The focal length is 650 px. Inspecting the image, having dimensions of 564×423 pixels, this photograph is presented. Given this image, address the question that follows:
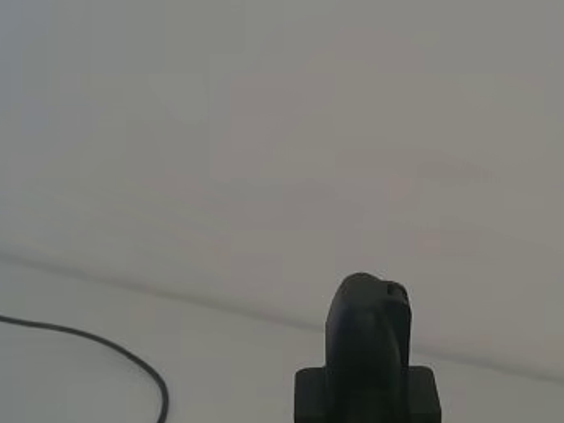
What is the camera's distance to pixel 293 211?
1.847ft

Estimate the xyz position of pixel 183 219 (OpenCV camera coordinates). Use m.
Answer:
(-0.090, 0.008, 0.607)

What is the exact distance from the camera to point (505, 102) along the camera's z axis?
18.26 inches

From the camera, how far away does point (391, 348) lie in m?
0.150

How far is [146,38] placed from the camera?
1.825 ft

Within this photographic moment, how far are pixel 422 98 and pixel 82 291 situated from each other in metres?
0.360

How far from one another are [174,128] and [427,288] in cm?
26.0

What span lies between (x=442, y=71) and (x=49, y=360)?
37.5 centimetres

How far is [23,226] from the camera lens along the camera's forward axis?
67.7 centimetres

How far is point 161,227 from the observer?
0.618m

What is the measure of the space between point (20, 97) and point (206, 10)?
8.42 inches

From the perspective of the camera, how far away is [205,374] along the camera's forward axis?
1.598 feet

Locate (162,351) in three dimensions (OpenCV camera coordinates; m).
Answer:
(-0.095, 0.113, 0.518)

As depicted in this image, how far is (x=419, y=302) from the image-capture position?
0.538 m

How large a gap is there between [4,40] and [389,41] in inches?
14.01

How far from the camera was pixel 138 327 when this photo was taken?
55.5cm

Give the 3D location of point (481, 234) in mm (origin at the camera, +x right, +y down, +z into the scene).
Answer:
(157, 18, 497)

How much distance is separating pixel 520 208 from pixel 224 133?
0.253m
